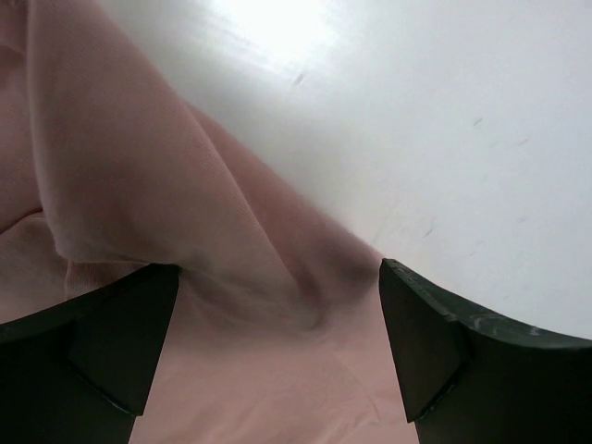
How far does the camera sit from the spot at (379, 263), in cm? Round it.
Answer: approximately 19 centimeters
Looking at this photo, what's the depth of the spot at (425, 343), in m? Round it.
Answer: approximately 0.10 meters
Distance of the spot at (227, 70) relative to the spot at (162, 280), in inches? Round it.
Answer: approximately 3 inches
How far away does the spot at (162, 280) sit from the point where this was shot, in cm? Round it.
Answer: approximately 13 centimeters
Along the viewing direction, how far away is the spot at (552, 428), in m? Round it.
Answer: approximately 0.06 meters
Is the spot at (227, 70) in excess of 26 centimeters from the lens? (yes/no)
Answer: no
